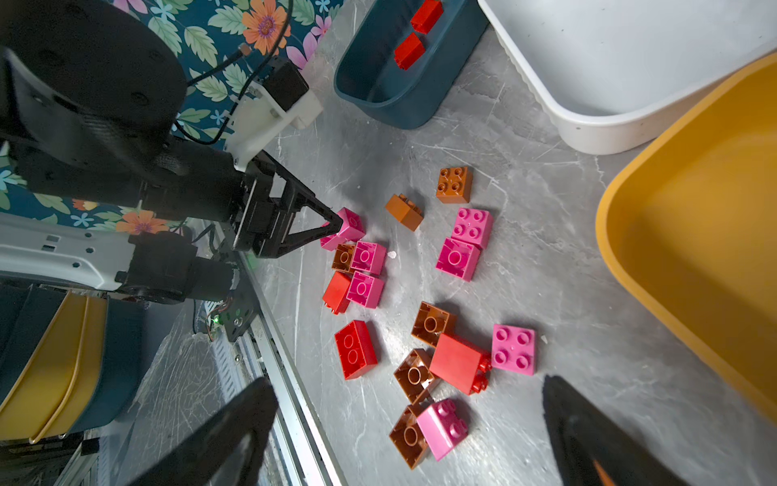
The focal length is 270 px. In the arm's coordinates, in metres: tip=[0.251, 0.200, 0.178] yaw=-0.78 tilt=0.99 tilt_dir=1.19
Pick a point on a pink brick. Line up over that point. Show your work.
Pink brick: pixel (511, 343)
Going straight down, the gripper lands at: (507, 379)
Offset right in the image ≈ 0.010 m
Offset up in the image ≈ 0.024 m
Image right, in the arm's axes = (cos(yaw), sin(yaw)) = (cos(-0.78), sin(-0.78)) = (0.711, -0.703)
Image up, in the arm's axes = (-sin(yaw), cos(yaw)) = (0.703, 0.711)
Move = offset right · image right + offset up · image up = 0.010 · (0.711, -0.703) + 0.024 · (0.703, 0.711) = (0.024, 0.010) m
Goal = tip + move = (0.251, 0.200) + (0.024, 0.010) = (0.275, 0.210) m
Length of the move = √(0.024² + 0.010²) = 0.026 m
Lined up before moving (within 0.02 m)? 0.026 ≥ 0.02, so no
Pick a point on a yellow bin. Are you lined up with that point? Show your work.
Yellow bin: pixel (686, 218)
Going straight down, the gripper lands at: (507, 379)
Offset right in the image ≈ 0.139 m
Offset up in the image ≈ 0.100 m
Image right, in the arm's axes = (cos(yaw), sin(yaw)) = (cos(-0.78), sin(-0.78)) = (0.711, -0.703)
Image up, in the arm's axes = (-sin(yaw), cos(yaw)) = (0.703, 0.711)
Move = offset right · image right + offset up · image up = 0.139 · (0.711, -0.703) + 0.100 · (0.703, 0.711) = (0.169, -0.027) m
Goal = tip + move = (0.251, 0.200) + (0.169, -0.027) = (0.420, 0.173) m
Length of the move = √(0.169² + (-0.027)²) = 0.171 m
Lined up (within 0.02 m)? 0.171 ≥ 0.02, so no
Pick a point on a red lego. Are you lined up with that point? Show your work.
Red lego: pixel (352, 338)
Going straight down, the gripper lands at: (507, 379)
Offset right in the image ≈ -0.153 m
Offset up in the image ≈ 0.033 m
Image right, in the arm's axes = (cos(yaw), sin(yaw)) = (cos(-0.78), sin(-0.78)) = (0.711, -0.703)
Image up, in the arm's axes = (-sin(yaw), cos(yaw)) = (0.703, 0.711)
Move = offset right · image right + offset up · image up = -0.153 · (0.711, -0.703) + 0.033 · (0.703, 0.711) = (-0.086, 0.131) m
Goal = tip + move = (0.251, 0.200) + (-0.086, 0.131) = (0.165, 0.331) m
Length of the move = √((-0.086)² + 0.131²) = 0.157 m
Lined up (within 0.02 m)? 0.157 ≥ 0.02, so no
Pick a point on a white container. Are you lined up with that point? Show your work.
White container: pixel (616, 65)
Going straight down, the gripper lands at: (507, 379)
Offset right in the image ≈ 0.136 m
Offset up in the image ≈ 0.249 m
Image right, in the arm's axes = (cos(yaw), sin(yaw)) = (cos(-0.78), sin(-0.78)) = (0.711, -0.703)
Image up, in the arm's axes = (-sin(yaw), cos(yaw)) = (0.703, 0.711)
Move = offset right · image right + offset up · image up = 0.136 · (0.711, -0.703) + 0.249 · (0.703, 0.711) = (0.272, 0.081) m
Goal = tip + move = (0.251, 0.200) + (0.272, 0.081) = (0.523, 0.281) m
Length of the move = √(0.272² + 0.081²) = 0.284 m
Lined up (within 0.02 m)? 0.284 ≥ 0.02, so no
